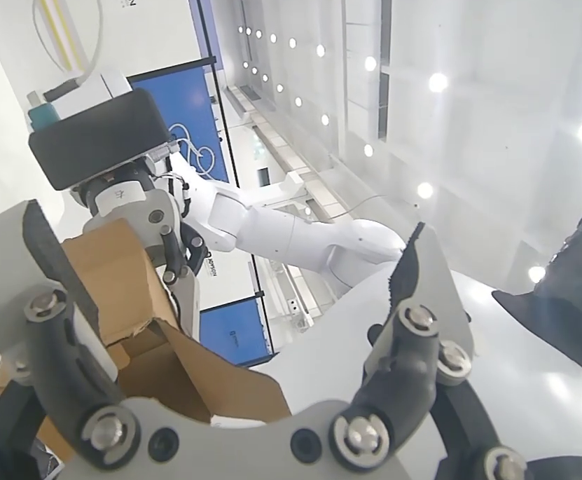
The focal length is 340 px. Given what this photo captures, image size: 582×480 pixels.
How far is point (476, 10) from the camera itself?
3.687 m

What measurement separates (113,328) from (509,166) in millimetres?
4749

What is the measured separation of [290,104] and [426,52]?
348.4 centimetres

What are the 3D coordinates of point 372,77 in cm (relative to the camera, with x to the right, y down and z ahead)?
(128.6, -252.9, 522.1)

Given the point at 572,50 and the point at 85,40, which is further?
the point at 572,50

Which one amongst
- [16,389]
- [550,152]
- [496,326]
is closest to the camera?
[16,389]

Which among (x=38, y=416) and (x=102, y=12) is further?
(x=102, y=12)

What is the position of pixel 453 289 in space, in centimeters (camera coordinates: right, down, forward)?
(4.6, 1.4, 10.4)

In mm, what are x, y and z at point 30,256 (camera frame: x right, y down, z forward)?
(-69, 5, 80)

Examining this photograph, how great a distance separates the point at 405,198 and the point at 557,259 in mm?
5365

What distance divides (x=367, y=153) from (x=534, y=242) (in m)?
2.749

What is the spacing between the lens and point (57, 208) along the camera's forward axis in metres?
0.599

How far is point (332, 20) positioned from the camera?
5432 millimetres

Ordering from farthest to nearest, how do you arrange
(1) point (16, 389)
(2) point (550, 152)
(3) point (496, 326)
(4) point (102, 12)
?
(2) point (550, 152) > (4) point (102, 12) > (3) point (496, 326) > (1) point (16, 389)

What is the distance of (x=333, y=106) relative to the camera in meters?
6.249

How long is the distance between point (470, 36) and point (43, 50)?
4.350 meters

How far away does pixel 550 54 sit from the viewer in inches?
130.25

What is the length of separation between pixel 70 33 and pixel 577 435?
3282 millimetres

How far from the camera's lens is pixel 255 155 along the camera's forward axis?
700.1cm

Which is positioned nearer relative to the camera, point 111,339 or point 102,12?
point 111,339

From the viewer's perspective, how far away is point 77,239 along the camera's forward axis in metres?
0.221

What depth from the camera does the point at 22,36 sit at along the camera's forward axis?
5.902ft

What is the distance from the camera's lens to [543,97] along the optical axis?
11.525 ft
